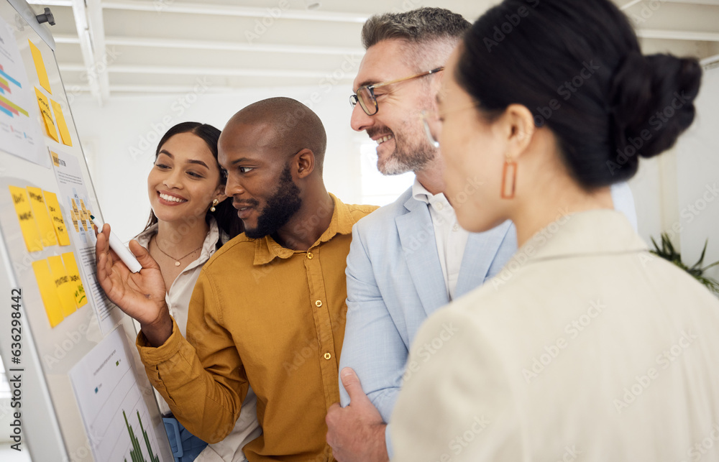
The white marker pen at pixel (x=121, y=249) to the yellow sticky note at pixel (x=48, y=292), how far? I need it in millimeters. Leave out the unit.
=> 198
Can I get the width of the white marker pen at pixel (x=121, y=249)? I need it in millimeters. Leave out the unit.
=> 16
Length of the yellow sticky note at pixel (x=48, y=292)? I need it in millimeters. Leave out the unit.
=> 70
